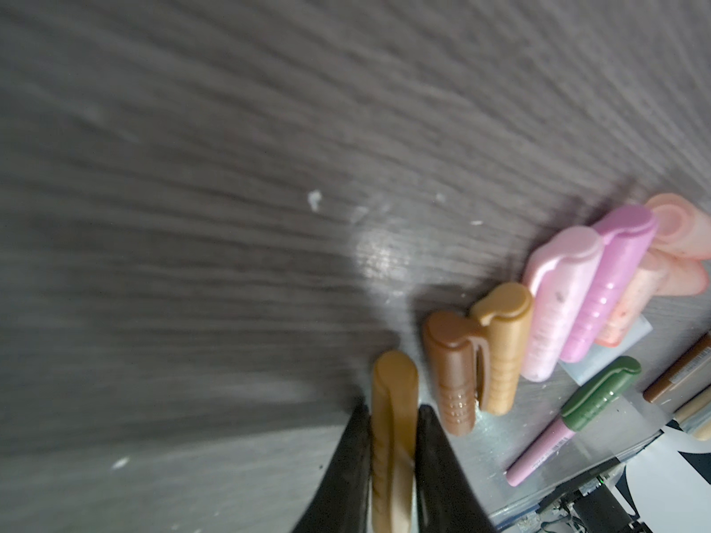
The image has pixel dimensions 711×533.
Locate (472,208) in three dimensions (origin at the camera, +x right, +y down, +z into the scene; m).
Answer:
(0.026, -0.012, 0.063)

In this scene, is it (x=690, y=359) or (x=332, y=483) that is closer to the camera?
(x=332, y=483)

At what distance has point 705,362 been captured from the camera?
0.733 feet

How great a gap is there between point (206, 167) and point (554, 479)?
0.506 m

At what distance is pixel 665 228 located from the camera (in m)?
0.076

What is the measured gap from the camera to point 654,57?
2.09 inches

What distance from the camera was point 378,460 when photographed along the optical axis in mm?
85

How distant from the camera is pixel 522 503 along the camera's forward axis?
14.46 inches

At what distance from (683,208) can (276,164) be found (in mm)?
109

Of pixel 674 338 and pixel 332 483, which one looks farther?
pixel 674 338

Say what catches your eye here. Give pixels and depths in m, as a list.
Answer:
- brown cap (449, 373): 0.078 m
- tan cap (395, 415): 0.078 m

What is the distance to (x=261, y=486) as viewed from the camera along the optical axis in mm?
105

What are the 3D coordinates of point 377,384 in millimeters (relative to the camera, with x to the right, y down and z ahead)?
(6, 29, 79)

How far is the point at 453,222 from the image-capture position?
2.50 inches

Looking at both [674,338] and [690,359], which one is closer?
[674,338]

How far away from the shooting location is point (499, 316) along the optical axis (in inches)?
2.96

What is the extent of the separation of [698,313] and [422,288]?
23.8 cm

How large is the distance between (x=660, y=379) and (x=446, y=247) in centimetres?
32.8
